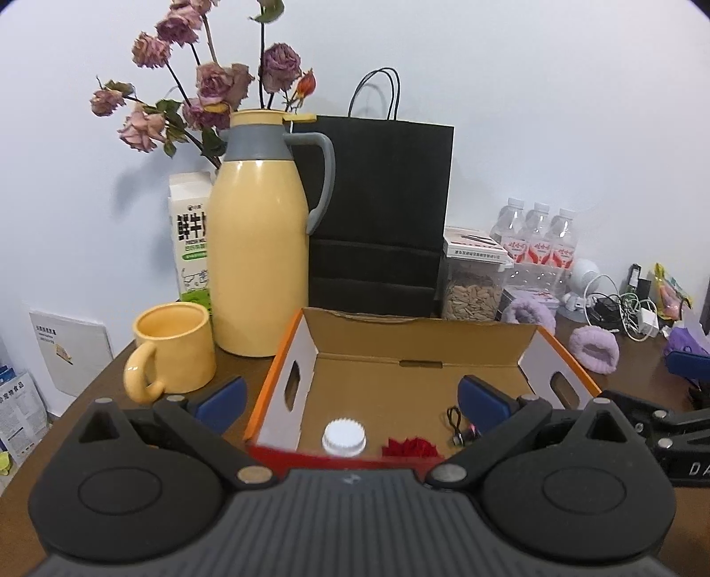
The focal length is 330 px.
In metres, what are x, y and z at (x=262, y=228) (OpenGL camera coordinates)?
(-0.104, 0.078, -0.366)

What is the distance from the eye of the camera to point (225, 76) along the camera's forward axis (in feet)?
1.093

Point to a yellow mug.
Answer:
(170, 353)

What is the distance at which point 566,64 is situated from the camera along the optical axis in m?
0.457

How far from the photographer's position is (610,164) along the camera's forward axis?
532 mm

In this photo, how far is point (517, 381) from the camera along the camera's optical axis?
39.8cm

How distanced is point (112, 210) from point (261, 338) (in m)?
0.552

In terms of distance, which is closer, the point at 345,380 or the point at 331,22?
the point at 345,380

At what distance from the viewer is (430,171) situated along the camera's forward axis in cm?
46.6

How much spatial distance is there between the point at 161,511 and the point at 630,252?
3.048 ft

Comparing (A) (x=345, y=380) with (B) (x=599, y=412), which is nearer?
(B) (x=599, y=412)

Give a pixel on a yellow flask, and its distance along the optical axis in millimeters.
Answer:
(260,249), 373 millimeters

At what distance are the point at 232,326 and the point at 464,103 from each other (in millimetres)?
552

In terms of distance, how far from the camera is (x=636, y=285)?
1.938 ft

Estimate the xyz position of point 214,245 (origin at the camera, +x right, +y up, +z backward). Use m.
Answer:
(-0.169, 0.062, -0.377)

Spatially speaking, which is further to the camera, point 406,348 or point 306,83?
point 406,348

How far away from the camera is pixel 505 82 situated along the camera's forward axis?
49.4 cm

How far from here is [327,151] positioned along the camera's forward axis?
1.167 ft

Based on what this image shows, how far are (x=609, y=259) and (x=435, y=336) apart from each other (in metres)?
0.566

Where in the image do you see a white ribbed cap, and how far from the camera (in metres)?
(343, 437), 0.276 metres
